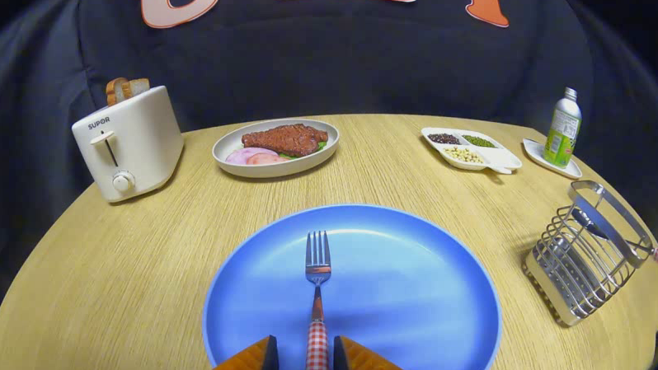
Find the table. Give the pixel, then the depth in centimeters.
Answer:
(118, 304), 16.7 centimeters

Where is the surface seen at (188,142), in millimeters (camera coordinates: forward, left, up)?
(554, 314, 125)

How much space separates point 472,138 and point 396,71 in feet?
0.979

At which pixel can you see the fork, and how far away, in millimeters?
[316, 312], 155 millimeters

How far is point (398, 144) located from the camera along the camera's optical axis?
45.3 centimetres

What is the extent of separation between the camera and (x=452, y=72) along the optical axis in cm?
60.1

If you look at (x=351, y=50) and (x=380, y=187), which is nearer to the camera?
(x=380, y=187)

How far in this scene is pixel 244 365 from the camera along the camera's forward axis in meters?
0.090

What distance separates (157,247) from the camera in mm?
242

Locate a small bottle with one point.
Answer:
(562,128)

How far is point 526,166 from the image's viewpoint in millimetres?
388

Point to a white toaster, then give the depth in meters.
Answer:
(128, 143), 0.293 meters

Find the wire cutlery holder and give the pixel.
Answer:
(575, 263)

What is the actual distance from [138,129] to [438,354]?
0.429 m

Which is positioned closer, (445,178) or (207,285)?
(207,285)

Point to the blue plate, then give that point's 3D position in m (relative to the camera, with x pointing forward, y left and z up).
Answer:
[415, 296], at (0.178, -0.066, -0.091)

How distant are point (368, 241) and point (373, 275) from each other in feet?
0.136

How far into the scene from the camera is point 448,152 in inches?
15.27

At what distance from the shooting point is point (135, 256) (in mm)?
227

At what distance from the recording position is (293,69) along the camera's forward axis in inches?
24.16

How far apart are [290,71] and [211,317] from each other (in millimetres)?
638

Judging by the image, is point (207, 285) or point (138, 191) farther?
point (138, 191)

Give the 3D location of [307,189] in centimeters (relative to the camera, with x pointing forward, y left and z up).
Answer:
(33.2, 2.6, -0.7)
